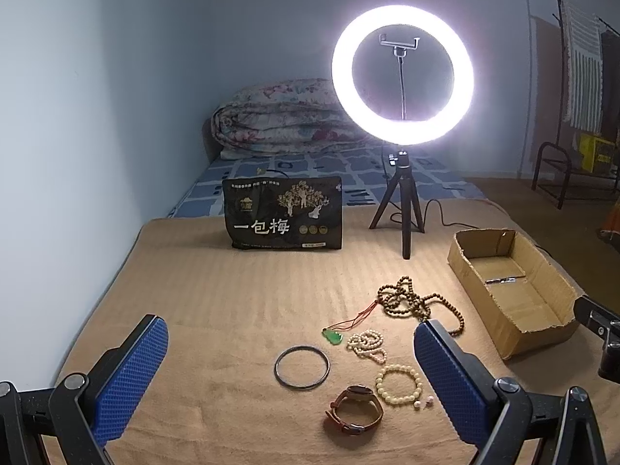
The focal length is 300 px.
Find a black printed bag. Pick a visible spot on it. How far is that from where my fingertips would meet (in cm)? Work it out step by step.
Where the fingertips would meet: pixel (287, 312), depth ≈ 13.1 cm
Black printed bag: pixel (285, 215), depth ≈ 58.5 cm
Ahead = object depth - fingertip depth = 58.5 - 13.1 = 45.4 cm
Right of the fingertips ≈ -0.5 cm
Down from the fingertips ≈ -7.2 cm
Distance = sqrt(ahead^2 + right^2 + down^2) = sqrt(45.4^2 + (-0.5)^2 + (-7.2)^2) = 46.0 cm
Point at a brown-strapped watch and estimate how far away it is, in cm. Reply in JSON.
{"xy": [355, 410], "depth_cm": 29.7}
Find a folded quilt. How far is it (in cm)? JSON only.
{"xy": [282, 123], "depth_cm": 122.2}
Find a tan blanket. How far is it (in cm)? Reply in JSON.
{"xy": [215, 297], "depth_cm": 48.9}
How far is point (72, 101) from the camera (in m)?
0.40
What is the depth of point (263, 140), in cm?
124.1
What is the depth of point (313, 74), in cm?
151.7
